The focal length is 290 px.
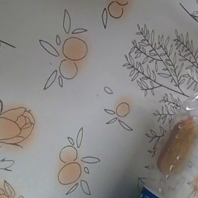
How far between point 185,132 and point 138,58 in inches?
2.34

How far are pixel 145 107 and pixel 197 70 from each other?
46mm

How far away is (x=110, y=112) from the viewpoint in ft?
0.503

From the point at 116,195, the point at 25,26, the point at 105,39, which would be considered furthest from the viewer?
the point at 116,195

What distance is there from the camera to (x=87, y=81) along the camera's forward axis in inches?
5.64

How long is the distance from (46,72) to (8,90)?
18 millimetres

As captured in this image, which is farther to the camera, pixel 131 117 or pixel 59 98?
pixel 131 117

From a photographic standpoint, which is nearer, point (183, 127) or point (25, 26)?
point (25, 26)

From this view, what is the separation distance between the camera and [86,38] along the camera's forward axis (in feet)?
0.455

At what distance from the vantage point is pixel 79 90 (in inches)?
5.58

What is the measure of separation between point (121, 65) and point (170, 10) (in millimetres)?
44

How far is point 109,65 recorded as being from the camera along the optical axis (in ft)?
0.486

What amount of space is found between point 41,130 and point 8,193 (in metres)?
0.031

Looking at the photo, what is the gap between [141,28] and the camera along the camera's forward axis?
0.505 feet

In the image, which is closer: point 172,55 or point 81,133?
point 81,133

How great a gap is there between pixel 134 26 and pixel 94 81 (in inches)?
1.43

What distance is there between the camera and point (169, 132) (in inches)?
7.02

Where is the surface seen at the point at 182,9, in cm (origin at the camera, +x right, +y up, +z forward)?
(4.9, 5.2, 16.7)

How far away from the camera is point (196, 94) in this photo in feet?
0.608

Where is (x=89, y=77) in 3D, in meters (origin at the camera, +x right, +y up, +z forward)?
(-0.005, 0.011, 0.143)

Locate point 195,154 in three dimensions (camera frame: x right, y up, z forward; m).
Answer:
(0.061, -0.035, 0.187)

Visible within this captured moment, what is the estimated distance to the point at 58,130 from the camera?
140 millimetres

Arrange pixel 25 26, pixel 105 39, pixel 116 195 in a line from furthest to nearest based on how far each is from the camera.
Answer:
pixel 116 195
pixel 105 39
pixel 25 26
